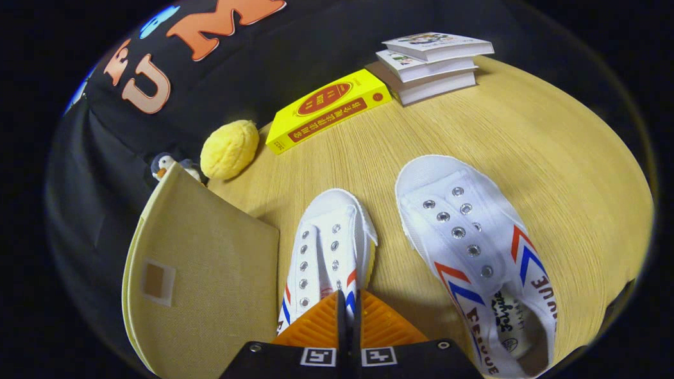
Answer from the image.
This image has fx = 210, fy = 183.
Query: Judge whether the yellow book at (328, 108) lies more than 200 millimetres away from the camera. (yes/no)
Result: yes
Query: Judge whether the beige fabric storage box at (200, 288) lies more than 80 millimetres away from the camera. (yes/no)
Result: yes
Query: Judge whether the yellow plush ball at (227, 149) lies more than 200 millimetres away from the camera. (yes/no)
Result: yes
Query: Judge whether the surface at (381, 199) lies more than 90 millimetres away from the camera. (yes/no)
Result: yes
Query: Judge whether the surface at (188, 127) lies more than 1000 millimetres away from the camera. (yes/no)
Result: no
